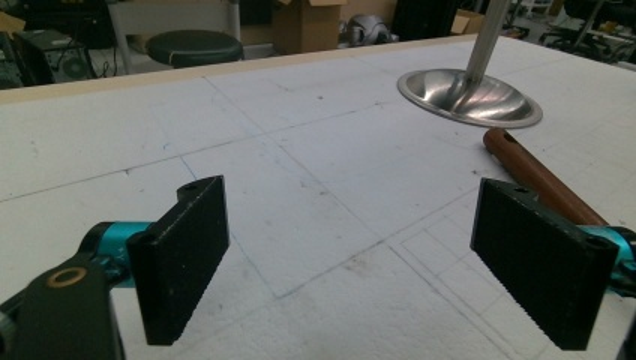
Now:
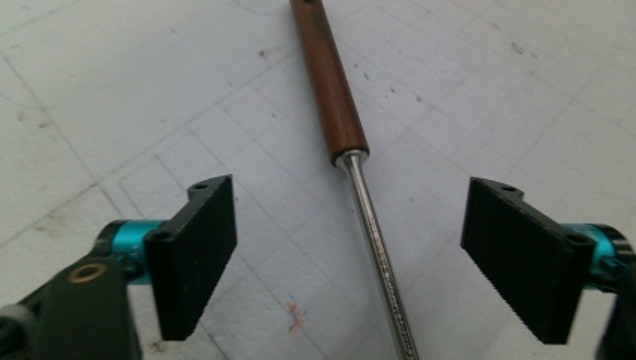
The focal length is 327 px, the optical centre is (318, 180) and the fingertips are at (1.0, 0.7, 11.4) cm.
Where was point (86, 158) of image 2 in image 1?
[366, 221]
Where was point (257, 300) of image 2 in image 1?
out of view
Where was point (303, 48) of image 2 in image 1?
[508, 172]
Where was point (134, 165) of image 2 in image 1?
[408, 233]
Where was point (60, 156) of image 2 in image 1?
[344, 216]
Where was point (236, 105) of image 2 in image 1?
[472, 203]
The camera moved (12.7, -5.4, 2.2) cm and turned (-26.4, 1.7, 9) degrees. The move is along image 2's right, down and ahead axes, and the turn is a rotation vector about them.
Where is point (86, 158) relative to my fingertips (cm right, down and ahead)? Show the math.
Same point in image 1: (366, 221)
Lens distortion: small
With the camera's turn undone = (366, 221) rotated by (26.4, -1.7, -9) degrees = (352, 59)
Shift in x = 352 − 86 = 266 px
Pixels from centre = 352 − 318 = 34 px
Depth = (focal length × move right − pixels from centre × move ahead) / shift = (327 × 12.7 − 34 × 2.2) / 266 = (4152.9 − 74.8) / 266 = 4078.1 / 266 = 15.3 cm
Right of the camera = (x − centre x) × depth / focal length = (86 − 318) × 15.3 / 327 = -10.9 cm
Down from the camera = (y − centre y) × depth / focal length = (158 − 180) × 15.3 / 327 = -1.0 cm
Offset = (right, down, depth) − fingertips = (-10.9, -1.0, 15.3) − (1.0, 0.7, 11.4) = (-11.9, -1.7, 3.9) cm
Between the fingers? no
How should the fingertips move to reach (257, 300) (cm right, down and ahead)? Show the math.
Same point in image 1: out of view, so can't triangulate
Estimated depth ≈ 12.5 cm
Right of the camera = (x − centre x) × depth / focal length = (257 − 318) × 12.5 / 327 = -2.3 cm
Down from the camera = (y − centre y) × depth / focal length = (300 − 180) × 12.5 / 327 = 4.6 cm
Offset = (right, down, depth) − fingertips = (-2.3, 4.6, 12.5) − (1.0, 0.7, 11.4) = (-3.3, 3.9, 1.1) cm
Between the fingers? no
